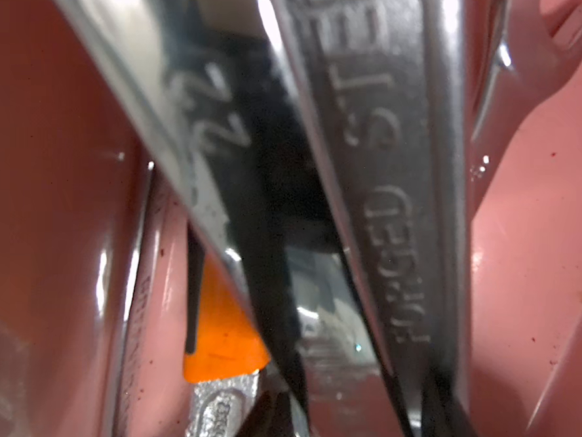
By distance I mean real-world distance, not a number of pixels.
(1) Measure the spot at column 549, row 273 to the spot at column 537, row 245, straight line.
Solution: About 1.0 cm, straight-line.
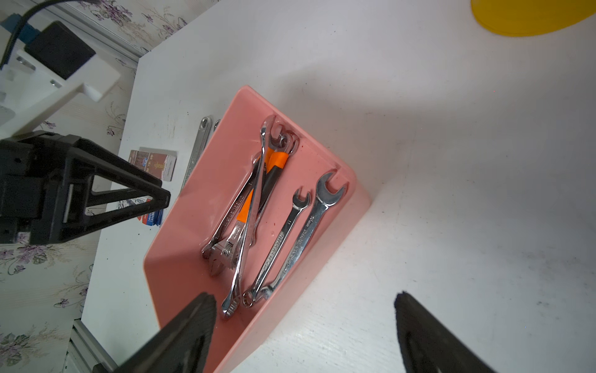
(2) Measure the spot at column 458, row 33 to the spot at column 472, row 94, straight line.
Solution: About 6.0 cm, straight-line.
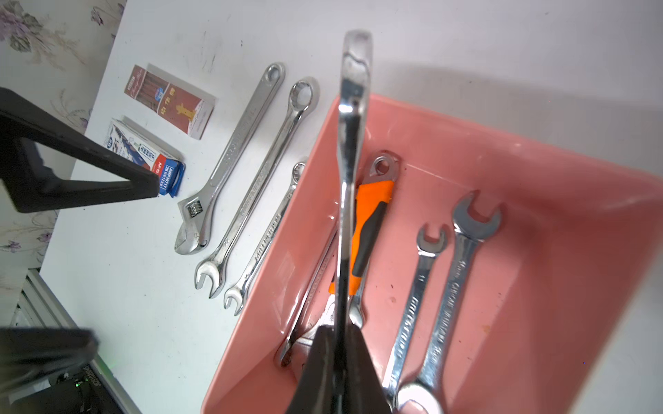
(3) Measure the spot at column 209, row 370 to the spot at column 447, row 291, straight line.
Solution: About 27.0 cm, straight-line.
